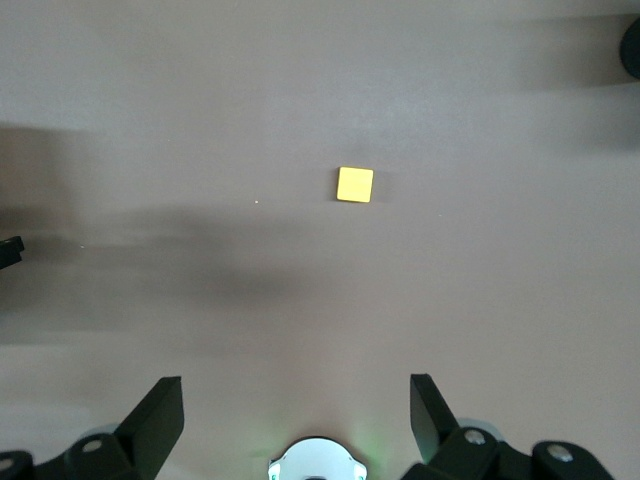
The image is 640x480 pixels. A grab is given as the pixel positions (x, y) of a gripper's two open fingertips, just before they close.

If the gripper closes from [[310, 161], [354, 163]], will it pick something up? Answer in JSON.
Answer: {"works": false, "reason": "finger_hits_object"}

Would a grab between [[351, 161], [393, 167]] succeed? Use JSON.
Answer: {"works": false, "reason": "slips"}

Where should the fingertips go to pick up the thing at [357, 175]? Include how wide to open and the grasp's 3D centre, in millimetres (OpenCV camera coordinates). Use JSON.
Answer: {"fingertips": [[332, 181], [375, 185]], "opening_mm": 69, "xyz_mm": [49, -91, 612]}

